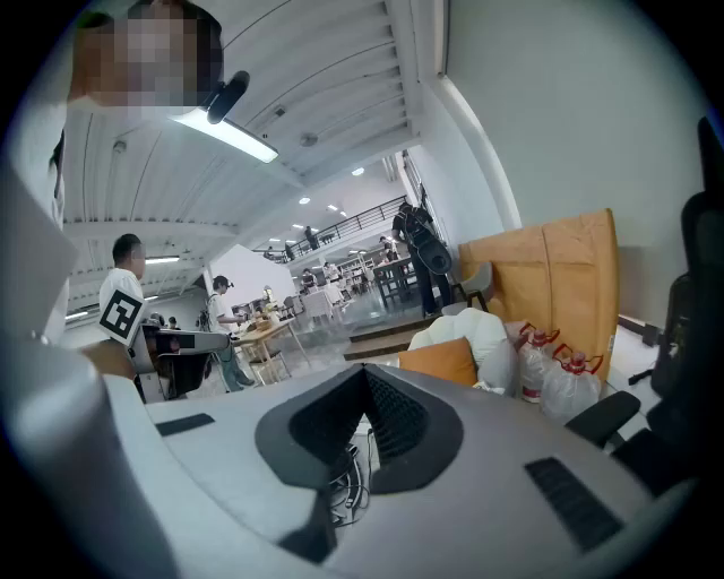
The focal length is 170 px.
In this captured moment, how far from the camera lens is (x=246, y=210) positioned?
2.760 m

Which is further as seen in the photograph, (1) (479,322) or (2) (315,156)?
(2) (315,156)

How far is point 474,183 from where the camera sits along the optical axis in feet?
3.991

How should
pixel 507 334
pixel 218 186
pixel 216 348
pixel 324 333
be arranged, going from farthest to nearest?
pixel 324 333 > pixel 218 186 > pixel 507 334 > pixel 216 348

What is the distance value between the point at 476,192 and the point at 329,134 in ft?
6.360

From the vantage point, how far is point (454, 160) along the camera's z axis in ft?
4.499

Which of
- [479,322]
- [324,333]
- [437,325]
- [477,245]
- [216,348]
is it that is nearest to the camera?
[216,348]

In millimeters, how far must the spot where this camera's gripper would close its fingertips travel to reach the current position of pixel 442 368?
1040

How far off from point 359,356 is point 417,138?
3.245m

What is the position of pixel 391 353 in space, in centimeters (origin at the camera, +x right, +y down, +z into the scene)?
(33.0, 84.6, 206.1)

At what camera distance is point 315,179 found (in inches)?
96.69

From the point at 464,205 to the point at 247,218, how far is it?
379.3 cm

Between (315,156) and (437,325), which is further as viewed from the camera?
(315,156)

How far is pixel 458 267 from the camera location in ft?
8.016

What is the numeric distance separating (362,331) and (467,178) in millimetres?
2390

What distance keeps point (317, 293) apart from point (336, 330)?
4.081ft

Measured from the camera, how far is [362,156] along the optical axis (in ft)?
7.258

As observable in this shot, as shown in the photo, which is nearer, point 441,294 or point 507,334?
point 507,334

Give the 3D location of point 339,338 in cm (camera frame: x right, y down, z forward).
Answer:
(-44.8, 90.3, 286.0)

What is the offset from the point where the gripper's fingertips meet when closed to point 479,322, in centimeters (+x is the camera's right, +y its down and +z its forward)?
(74.7, 18.5, 87.8)

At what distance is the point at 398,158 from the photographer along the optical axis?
5513mm

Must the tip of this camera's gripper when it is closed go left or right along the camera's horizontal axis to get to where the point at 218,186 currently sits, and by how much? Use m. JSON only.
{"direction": "left", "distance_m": 2.115}

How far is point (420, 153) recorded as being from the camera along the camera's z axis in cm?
236.3

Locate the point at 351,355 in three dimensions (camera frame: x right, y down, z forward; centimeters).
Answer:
(-19.9, 94.3, 222.4)

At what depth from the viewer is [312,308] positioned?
12.887 feet

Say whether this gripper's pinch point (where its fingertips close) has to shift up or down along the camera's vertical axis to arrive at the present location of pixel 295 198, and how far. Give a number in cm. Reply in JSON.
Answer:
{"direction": "up", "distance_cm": 159.9}

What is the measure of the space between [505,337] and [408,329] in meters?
1.599
